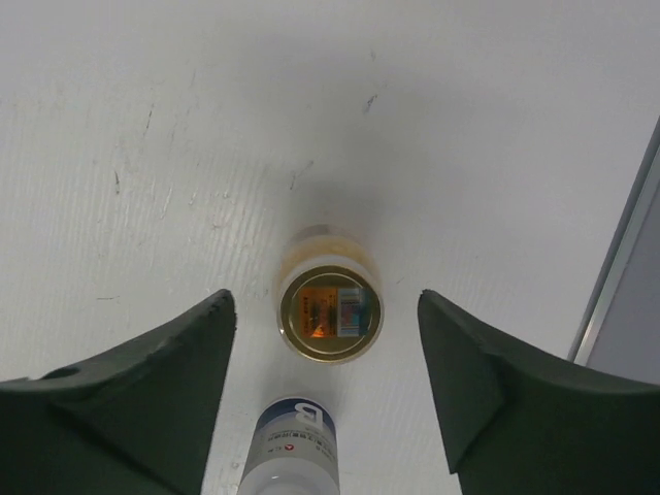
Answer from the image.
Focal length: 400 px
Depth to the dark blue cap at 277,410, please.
23.7 centimeters
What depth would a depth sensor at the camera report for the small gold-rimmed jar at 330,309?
14.9 centimeters
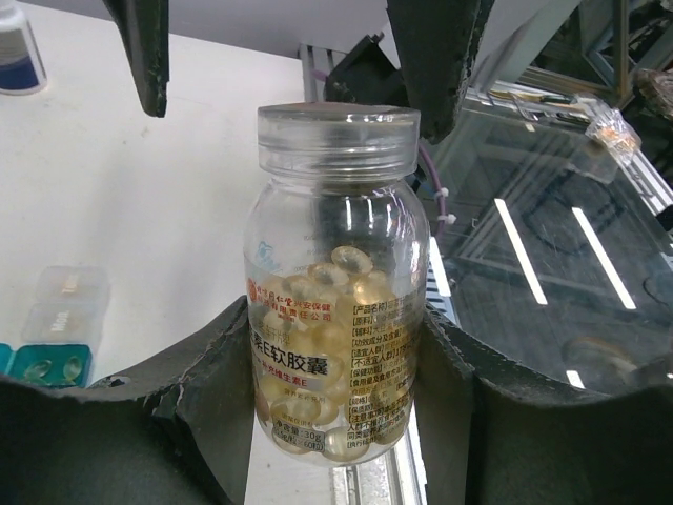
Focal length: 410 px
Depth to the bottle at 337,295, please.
9.5 centimeters
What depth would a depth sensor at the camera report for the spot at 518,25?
29.7 centimeters
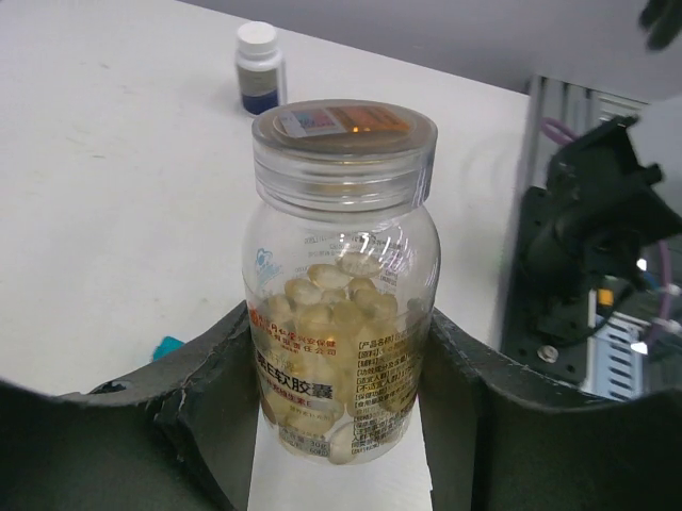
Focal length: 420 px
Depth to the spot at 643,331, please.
36.7 centimeters
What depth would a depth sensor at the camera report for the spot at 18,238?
36.9 centimeters
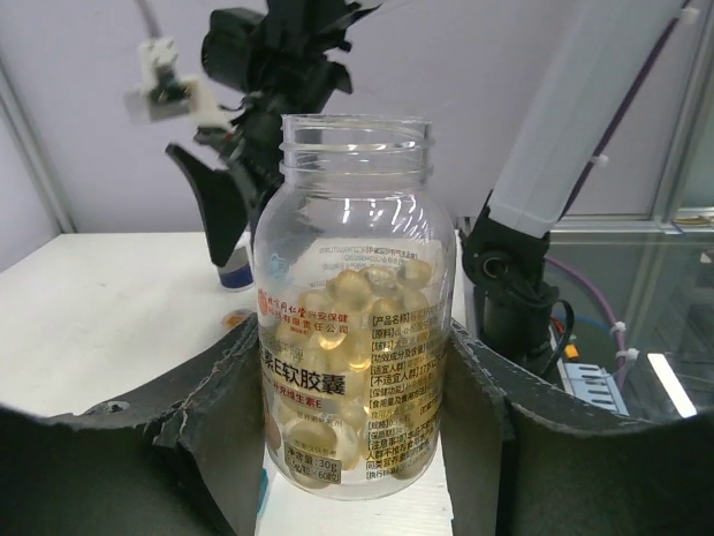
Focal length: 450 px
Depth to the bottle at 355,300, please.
9.4 centimeters
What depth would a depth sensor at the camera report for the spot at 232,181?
42.5 centimeters
